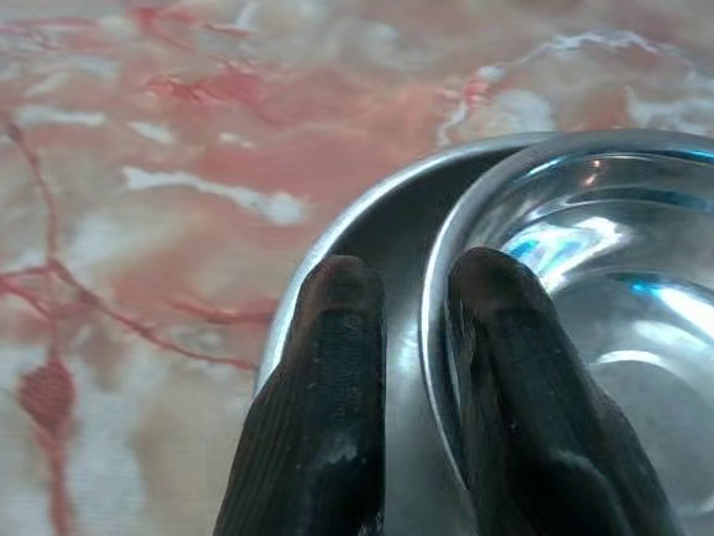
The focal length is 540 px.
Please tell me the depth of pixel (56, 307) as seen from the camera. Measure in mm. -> Approx. 175 millimetres
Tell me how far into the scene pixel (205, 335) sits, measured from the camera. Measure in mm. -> Approx. 170 millimetres
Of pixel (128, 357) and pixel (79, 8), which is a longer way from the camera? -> Pixel (79, 8)
